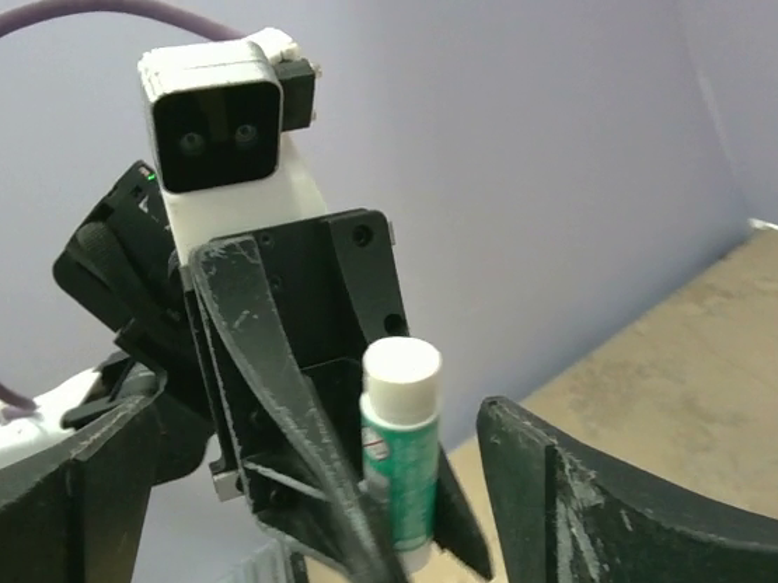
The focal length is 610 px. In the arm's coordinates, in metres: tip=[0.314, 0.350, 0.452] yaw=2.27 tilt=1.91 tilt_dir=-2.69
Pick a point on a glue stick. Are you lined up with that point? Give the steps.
Glue stick: at (403, 360)
Going straight down, the gripper lands at: (387, 538)
Gap right in the image ~ 0.029 m
Gap up in the image ~ 0.008 m
Image right, in the arm's axes = (cos(yaw), sin(yaw)) = (cos(2.27), sin(2.27)) = (-0.644, 0.765)
Image up, in the arm's axes = (-sin(yaw), cos(yaw)) = (-0.765, -0.644)
Move = gap right * image right + gap up * image up = 0.029 * (-0.644, 0.765) + 0.008 * (-0.765, -0.644) = (-0.025, 0.017) m
Goal = tip + move = (0.314, 0.350) + (-0.025, 0.017) = (0.289, 0.367) m
Length of the move = sqrt((-0.025)**2 + 0.017**2) = 0.030 m
Lined up (within 0.02 m)? 0.030 >= 0.02, so no
